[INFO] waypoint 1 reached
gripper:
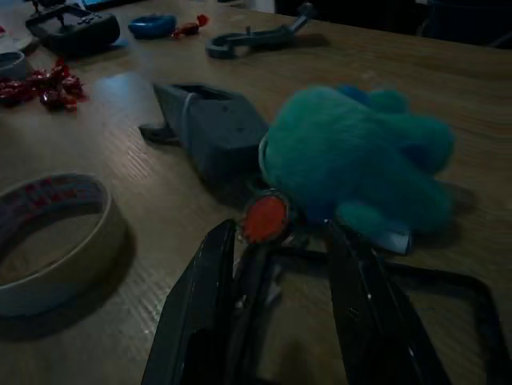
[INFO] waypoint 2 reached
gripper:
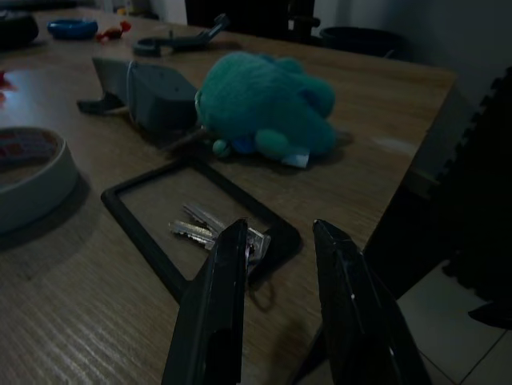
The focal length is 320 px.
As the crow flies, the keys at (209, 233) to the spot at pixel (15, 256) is 97 millimeters.
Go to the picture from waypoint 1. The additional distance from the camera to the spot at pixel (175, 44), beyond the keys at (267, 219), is 314 millimeters.
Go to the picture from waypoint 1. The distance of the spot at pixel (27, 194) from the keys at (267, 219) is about 155 millimeters.
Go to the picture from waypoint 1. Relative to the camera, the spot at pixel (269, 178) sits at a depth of 184 millimeters.
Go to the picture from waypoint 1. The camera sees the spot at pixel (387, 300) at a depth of 72 millimeters.
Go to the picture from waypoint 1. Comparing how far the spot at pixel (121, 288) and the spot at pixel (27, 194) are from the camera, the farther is the spot at pixel (27, 194).
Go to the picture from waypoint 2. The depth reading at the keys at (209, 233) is 171 millimeters.
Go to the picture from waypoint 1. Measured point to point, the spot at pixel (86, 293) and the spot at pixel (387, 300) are 160 millimeters apart.
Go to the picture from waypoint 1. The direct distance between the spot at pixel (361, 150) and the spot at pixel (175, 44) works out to 437 millimeters.
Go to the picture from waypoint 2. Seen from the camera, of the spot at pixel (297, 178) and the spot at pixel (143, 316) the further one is the spot at pixel (297, 178).
